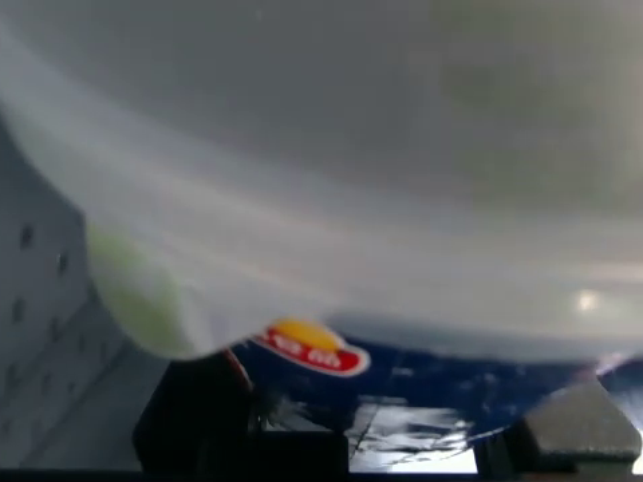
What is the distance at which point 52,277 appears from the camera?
0.188 m

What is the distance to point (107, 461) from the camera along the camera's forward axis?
0.237m

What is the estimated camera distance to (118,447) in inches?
9.45

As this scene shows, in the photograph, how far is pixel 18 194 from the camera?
155 millimetres

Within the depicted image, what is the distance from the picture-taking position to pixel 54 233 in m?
0.177

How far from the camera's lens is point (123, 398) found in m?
0.250

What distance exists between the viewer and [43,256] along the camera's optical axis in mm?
178

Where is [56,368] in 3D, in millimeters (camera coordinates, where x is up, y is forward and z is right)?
(-64, 219, -132)

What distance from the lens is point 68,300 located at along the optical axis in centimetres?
20.4

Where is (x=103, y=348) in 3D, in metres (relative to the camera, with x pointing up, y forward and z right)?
(-0.060, 0.245, -0.121)

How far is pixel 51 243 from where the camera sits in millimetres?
178

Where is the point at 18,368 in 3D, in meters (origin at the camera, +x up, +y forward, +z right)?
(-0.057, 0.197, -0.136)

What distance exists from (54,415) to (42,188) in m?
0.141
